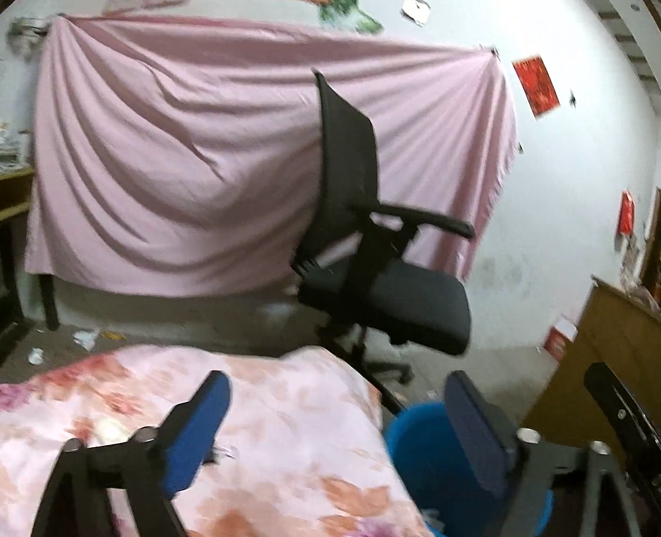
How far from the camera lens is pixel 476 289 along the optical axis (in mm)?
1352

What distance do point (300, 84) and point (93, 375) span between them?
37.89 inches

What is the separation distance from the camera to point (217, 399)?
0.293 ft

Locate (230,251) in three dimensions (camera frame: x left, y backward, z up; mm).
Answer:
(336, -948, 62)

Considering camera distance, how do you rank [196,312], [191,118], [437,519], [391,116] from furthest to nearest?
[196,312] → [391,116] → [191,118] → [437,519]

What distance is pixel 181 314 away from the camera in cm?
103.8

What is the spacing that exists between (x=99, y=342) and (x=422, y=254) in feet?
4.59

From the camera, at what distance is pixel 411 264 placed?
3.096ft

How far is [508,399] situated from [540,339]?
33.66 inches

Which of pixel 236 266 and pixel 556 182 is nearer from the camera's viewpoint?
pixel 236 266

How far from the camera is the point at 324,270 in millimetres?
762

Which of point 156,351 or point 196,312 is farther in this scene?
point 196,312

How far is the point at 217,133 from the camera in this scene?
2.660 ft

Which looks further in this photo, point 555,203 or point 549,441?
point 555,203

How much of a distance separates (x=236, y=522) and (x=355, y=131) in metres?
0.86

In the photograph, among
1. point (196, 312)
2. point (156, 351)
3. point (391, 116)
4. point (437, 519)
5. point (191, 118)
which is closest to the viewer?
point (156, 351)

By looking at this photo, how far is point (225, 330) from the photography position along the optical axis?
110.9 cm

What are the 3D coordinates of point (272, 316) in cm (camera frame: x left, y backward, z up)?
(23.2, -113.4, -18.8)

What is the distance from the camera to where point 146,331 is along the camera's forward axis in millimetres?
1018

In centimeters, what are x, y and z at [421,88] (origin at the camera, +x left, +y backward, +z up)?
(-34.0, -92.9, 70.2)

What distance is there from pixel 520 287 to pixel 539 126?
93.3 cm

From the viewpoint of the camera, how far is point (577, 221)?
139.5cm

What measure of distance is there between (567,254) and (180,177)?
213.5 centimetres
